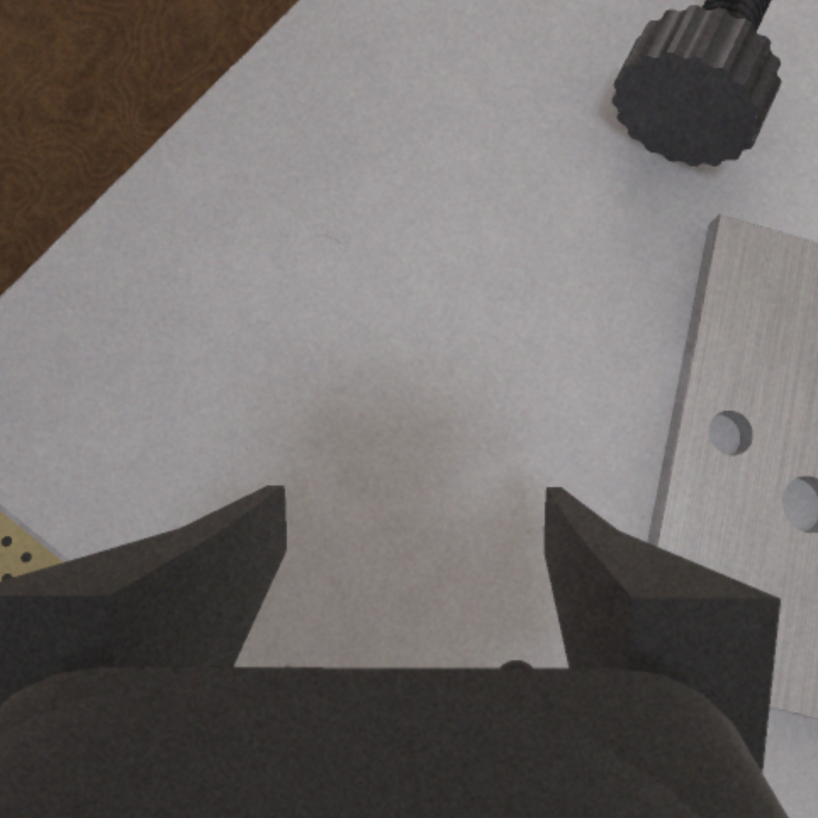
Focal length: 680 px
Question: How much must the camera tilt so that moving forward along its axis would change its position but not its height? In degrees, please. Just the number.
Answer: 80

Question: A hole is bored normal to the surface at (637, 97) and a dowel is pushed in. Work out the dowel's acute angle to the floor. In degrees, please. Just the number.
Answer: 0

